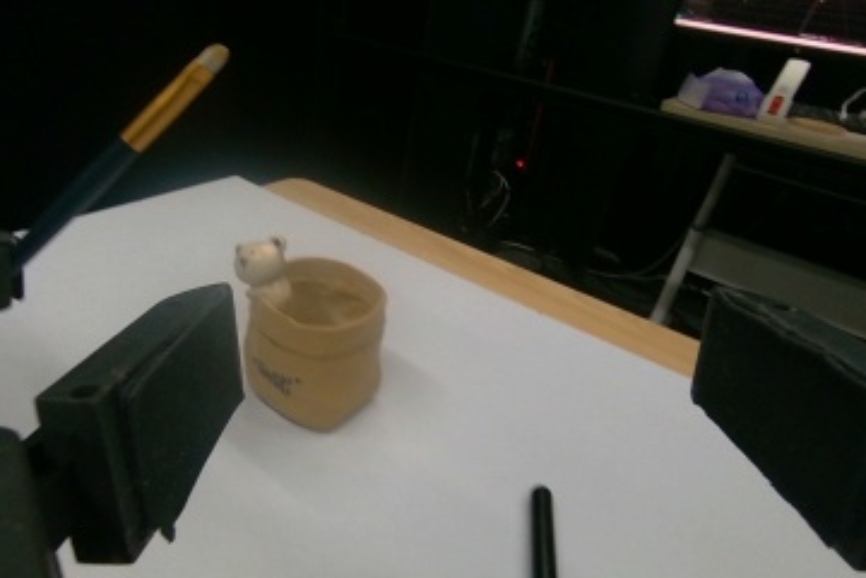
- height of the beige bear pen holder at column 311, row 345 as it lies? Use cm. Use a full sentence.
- The beige bear pen holder at column 311, row 345 rises 9.8 centimeters from the work surface.
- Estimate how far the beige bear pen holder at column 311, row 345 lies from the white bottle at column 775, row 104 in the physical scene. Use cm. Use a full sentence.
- Measured point to point, the white bottle at column 775, row 104 and the beige bear pen holder at column 311, row 345 are 114.2 centimeters apart.
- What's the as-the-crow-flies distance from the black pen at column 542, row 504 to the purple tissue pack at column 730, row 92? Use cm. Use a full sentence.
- The straight-line distance between the black pen at column 542, row 504 and the purple tissue pack at column 730, row 92 is 109.1 centimeters.
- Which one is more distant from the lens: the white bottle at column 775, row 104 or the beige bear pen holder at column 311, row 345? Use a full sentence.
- Of the white bottle at column 775, row 104 and the beige bear pen holder at column 311, row 345, the camera is farther from the white bottle.
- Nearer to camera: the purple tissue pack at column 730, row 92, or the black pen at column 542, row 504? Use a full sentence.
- In the comparison between the purple tissue pack at column 730, row 92 and the black pen at column 542, row 504, the closer to the camera is the black pen.
